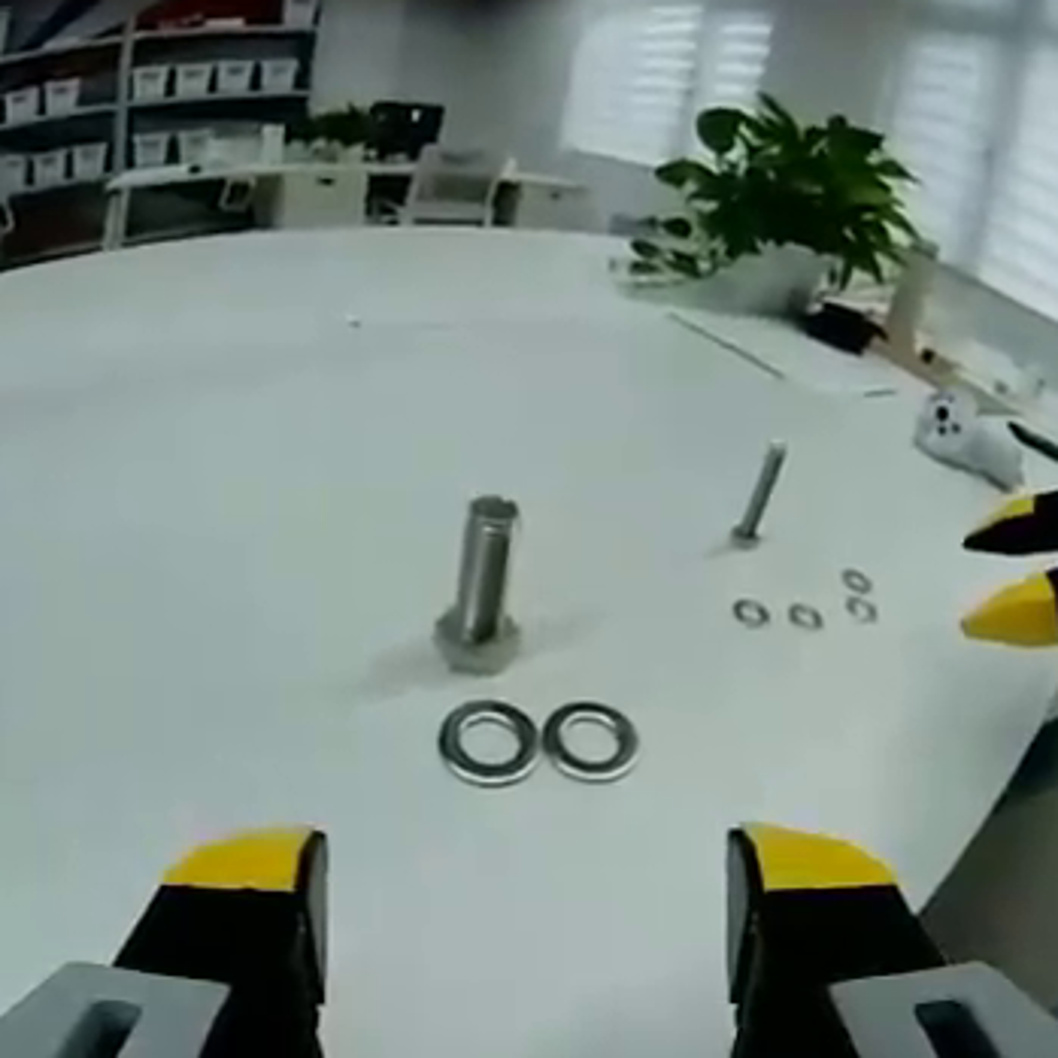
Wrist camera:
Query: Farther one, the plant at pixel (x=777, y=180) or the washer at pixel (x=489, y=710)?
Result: The plant
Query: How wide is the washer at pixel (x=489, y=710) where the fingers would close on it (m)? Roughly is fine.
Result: 0.04 metres
